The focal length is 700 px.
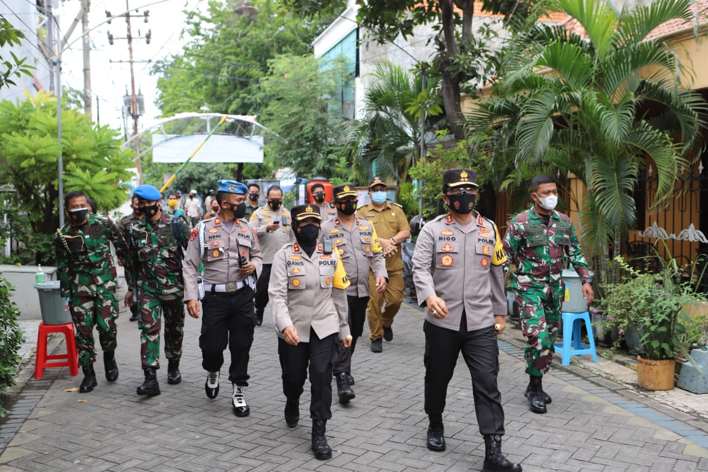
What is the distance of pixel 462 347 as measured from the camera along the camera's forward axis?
509cm

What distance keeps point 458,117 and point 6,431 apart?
902 cm

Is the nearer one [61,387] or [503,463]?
[503,463]

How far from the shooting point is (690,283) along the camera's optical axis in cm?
710

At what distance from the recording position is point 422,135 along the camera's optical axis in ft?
45.4

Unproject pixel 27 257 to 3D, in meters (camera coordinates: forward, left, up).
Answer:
(12.48, 5.84, -0.38)

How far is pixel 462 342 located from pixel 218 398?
2747 mm

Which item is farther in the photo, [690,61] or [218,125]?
[218,125]

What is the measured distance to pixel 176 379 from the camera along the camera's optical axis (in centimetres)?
720

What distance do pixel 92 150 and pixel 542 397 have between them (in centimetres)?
927

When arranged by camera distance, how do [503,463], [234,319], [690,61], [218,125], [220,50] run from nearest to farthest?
[503,463] < [234,319] < [690,61] < [218,125] < [220,50]

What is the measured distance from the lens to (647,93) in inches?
321

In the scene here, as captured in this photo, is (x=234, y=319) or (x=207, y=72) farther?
(x=207, y=72)

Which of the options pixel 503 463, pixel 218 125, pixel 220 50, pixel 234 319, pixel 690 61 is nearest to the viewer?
pixel 503 463

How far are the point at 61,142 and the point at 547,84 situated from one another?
7907 mm

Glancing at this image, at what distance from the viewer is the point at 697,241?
9.09 meters

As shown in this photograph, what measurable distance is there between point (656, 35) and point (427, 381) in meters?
6.22

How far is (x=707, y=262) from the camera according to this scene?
779 cm

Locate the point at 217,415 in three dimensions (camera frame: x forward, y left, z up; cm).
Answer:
(613, 120, -158)

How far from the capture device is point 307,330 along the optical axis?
17.5ft

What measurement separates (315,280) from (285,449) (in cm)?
129

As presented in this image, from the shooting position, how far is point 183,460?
505 centimetres

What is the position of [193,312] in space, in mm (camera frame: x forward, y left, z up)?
(6109, 1407, -673)
